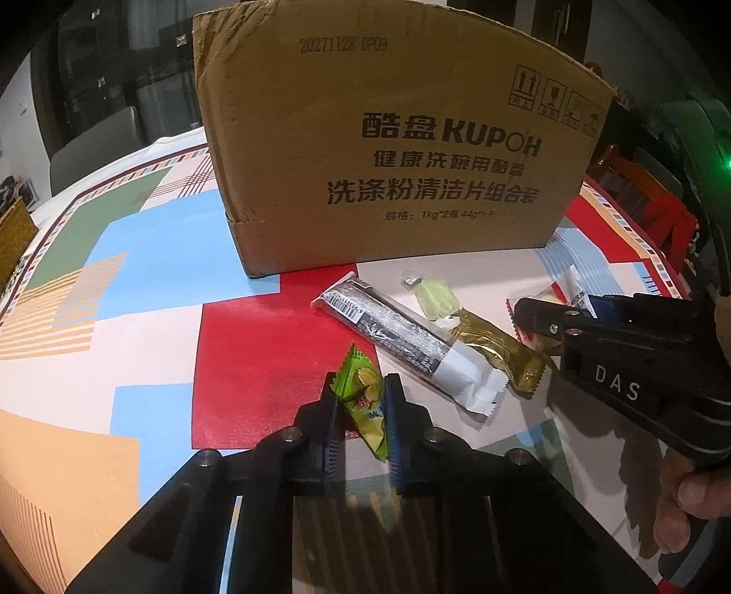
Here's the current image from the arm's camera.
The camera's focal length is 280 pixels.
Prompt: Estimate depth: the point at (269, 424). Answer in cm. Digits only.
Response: 11.4

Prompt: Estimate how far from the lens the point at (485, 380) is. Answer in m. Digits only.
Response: 0.120

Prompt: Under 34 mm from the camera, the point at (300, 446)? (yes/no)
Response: No

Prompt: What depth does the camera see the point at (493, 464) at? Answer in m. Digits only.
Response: 0.065

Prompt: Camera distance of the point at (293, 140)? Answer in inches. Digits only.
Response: 3.9

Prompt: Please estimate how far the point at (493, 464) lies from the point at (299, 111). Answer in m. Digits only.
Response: 0.140

